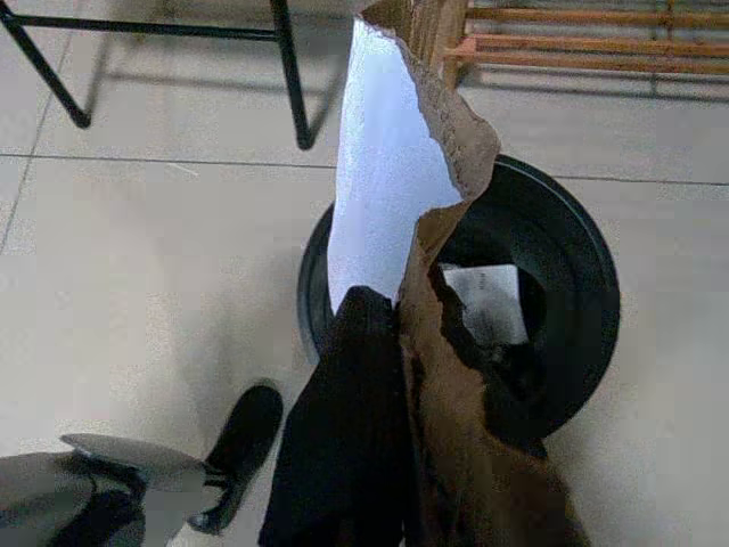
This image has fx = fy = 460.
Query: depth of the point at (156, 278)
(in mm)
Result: around 659 millimeters
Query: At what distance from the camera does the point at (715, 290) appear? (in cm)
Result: around 56.7 centimeters
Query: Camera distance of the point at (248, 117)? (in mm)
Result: around 705 millimeters
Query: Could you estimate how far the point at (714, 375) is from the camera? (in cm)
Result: around 55.1 centimeters
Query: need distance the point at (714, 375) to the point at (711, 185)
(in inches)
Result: around 9.6 inches
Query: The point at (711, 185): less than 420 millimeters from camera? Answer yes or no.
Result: no
